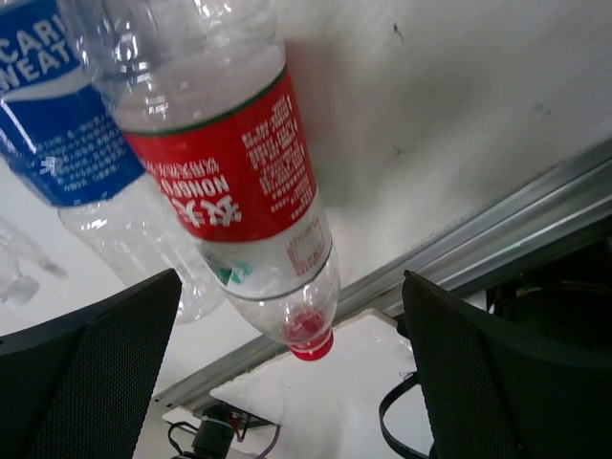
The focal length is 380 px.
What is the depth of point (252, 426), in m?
0.64
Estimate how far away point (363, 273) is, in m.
0.24
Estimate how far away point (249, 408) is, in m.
0.57
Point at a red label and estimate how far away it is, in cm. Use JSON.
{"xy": [234, 174], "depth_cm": 12.3}
